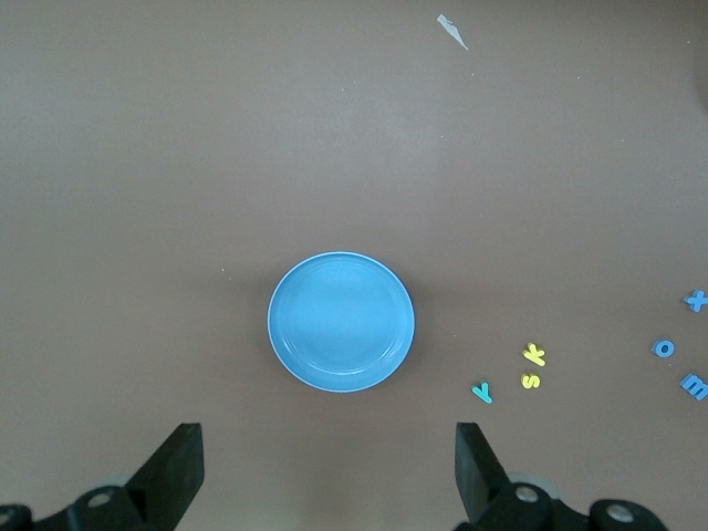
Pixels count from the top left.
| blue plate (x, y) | x=341, y=321 |
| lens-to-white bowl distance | White bowl not visible |
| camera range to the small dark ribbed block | Not in this picture |
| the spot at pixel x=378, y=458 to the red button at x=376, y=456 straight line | Not found |
